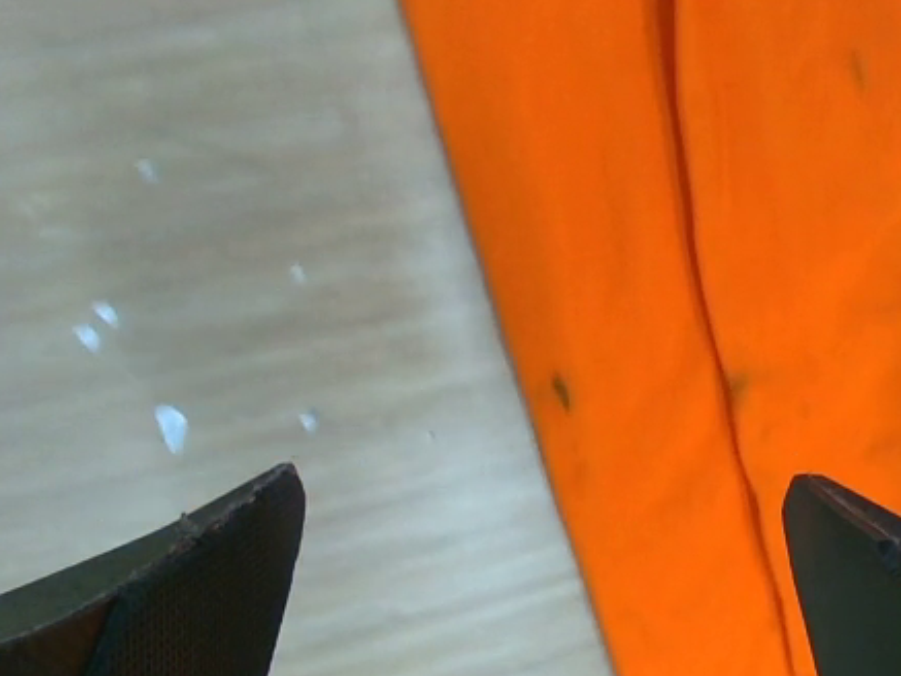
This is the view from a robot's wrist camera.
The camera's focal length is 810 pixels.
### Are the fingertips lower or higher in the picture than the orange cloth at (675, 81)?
lower

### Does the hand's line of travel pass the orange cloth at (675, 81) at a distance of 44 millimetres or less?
no

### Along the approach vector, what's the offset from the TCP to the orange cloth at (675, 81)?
205 millimetres

